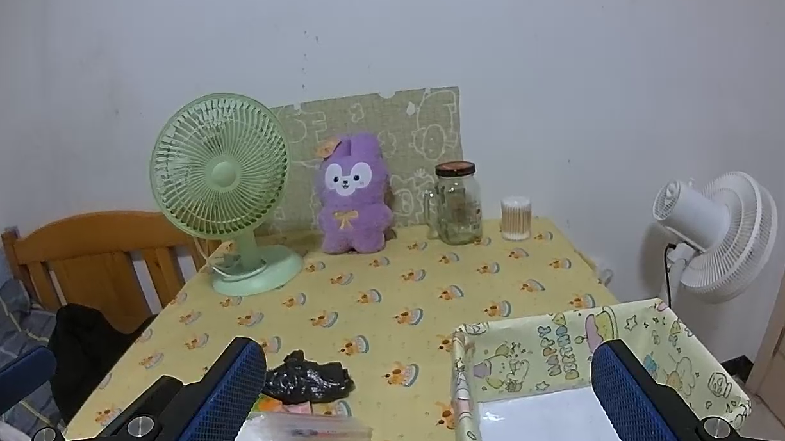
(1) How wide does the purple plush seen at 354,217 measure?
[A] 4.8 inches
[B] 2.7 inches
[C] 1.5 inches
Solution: A
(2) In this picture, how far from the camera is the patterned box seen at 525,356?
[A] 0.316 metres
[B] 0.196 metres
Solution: A
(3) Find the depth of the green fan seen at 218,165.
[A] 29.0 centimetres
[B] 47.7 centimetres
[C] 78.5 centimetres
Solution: B
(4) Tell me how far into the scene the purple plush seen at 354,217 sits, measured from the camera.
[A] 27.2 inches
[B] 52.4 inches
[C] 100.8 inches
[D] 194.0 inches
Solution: A
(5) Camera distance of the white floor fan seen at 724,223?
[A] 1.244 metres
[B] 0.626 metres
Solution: B
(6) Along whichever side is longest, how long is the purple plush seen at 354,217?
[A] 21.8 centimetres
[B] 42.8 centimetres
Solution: A
